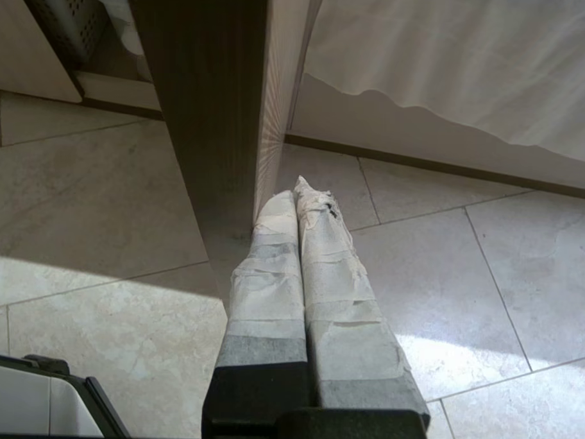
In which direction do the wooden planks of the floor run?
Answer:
The floor is tiled, not planked.
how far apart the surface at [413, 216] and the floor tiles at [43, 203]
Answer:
765 mm
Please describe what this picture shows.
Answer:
The picture shows two tape-wrapped gripper fingers pointing towards the edge of a dark brown upright panel above a pale tiled floor, with white fabric hanging at the upper right and sunlight falling across part of the floor.
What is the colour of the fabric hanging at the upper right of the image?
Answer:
The fabric is white.
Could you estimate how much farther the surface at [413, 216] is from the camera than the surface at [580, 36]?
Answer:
341 mm
